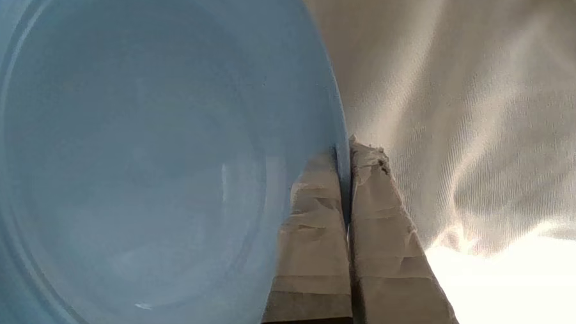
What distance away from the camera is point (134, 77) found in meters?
0.178

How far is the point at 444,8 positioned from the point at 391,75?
0.092 feet

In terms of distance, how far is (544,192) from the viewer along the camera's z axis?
140 millimetres

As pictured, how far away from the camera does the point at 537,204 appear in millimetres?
142

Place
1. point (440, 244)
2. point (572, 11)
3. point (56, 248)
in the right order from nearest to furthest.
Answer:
1. point (572, 11)
2. point (440, 244)
3. point (56, 248)

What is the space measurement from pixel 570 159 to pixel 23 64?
223mm

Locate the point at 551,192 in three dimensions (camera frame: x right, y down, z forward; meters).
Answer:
(0.093, 0.011, 0.139)

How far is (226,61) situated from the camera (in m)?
0.162

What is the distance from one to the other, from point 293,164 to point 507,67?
0.270 feet

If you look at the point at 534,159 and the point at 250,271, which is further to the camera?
the point at 250,271

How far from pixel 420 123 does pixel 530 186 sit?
4.5 centimetres

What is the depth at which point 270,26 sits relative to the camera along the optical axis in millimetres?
146

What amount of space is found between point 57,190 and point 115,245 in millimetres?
38

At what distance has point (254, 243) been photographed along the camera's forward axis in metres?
0.170

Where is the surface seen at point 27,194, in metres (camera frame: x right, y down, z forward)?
(-0.124, 0.016, 0.200)

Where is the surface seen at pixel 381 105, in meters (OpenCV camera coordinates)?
(0.034, -0.021, 0.150)

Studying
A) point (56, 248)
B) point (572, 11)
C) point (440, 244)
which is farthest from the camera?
point (56, 248)

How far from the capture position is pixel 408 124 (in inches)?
5.82

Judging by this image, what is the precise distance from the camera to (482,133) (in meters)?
0.143

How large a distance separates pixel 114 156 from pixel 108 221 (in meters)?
0.032

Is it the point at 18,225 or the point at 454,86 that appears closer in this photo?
the point at 454,86

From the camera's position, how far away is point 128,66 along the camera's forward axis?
17.7cm

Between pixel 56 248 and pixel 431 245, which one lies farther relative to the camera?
pixel 56 248
